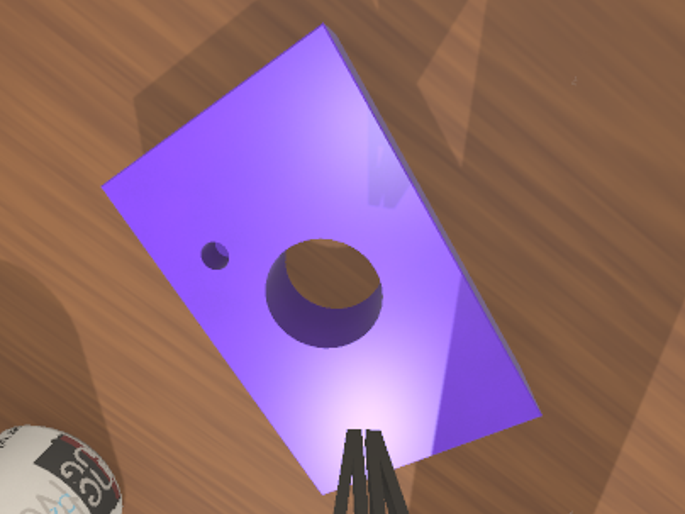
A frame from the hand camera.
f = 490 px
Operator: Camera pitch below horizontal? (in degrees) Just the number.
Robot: 71
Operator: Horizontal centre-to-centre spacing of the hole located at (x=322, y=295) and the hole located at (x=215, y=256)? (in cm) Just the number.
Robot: 3.6
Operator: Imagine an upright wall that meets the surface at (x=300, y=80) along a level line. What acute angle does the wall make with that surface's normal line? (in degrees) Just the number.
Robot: 0
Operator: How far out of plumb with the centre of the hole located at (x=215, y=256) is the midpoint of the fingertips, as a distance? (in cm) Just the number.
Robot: 5.4
